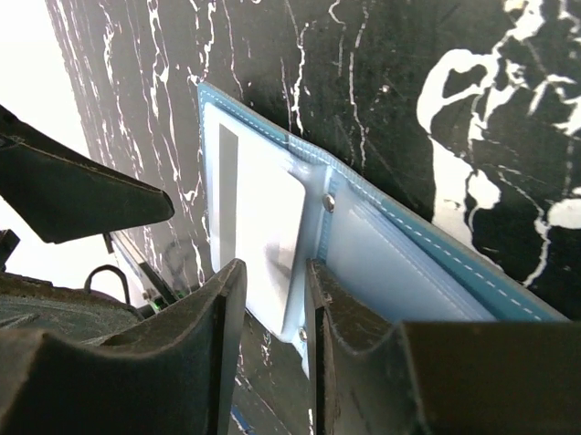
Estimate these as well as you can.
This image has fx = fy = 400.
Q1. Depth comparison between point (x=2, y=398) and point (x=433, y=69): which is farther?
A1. point (x=433, y=69)

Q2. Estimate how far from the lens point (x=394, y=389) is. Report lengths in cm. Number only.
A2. 4.0

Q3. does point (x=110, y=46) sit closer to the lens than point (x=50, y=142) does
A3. nope

